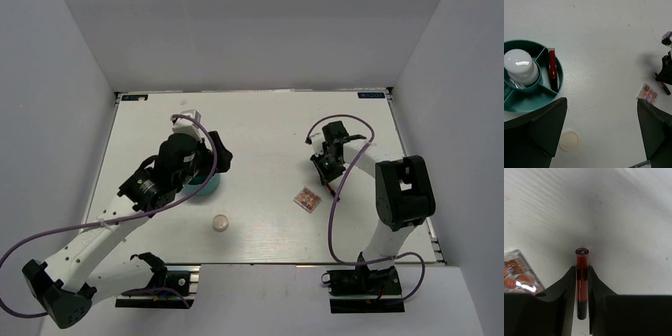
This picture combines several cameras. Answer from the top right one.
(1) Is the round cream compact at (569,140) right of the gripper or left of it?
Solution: The side of the gripper that the round cream compact at (569,140) is on is the left.
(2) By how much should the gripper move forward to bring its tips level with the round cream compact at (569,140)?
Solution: The approach depth from the fingertips to the round cream compact at (569,140) is about 0.033 meters.
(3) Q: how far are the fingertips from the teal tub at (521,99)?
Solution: From the fingertips, the distance to the teal tub at (521,99) comes to 0.267 meters.
